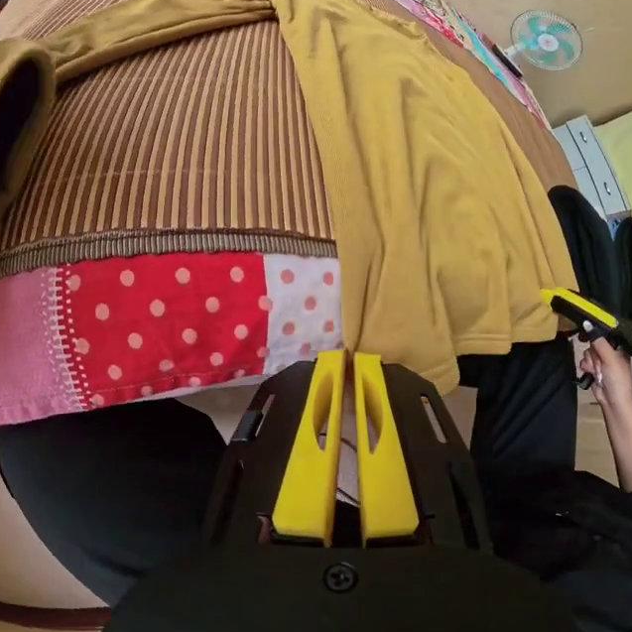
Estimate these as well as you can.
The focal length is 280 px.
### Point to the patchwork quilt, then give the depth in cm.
(151, 320), 15.9 cm

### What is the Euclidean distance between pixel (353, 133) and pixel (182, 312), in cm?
Approx. 19.8 cm

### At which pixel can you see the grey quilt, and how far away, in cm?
Not visible

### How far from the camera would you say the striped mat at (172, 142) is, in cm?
Approx. 17.5 cm

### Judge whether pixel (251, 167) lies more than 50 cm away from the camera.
No

